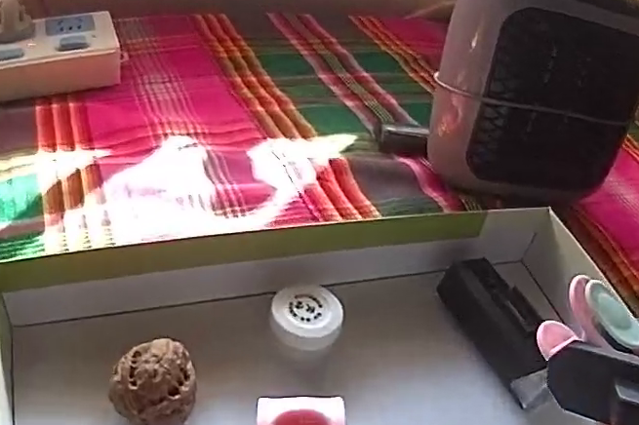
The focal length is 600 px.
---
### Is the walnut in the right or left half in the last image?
left

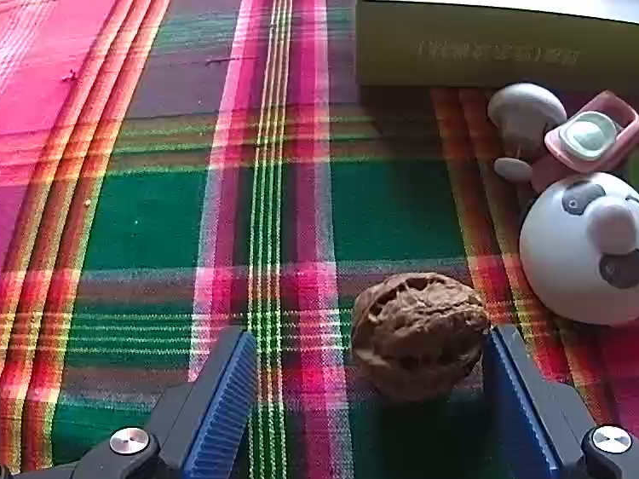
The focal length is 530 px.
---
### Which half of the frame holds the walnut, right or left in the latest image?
right

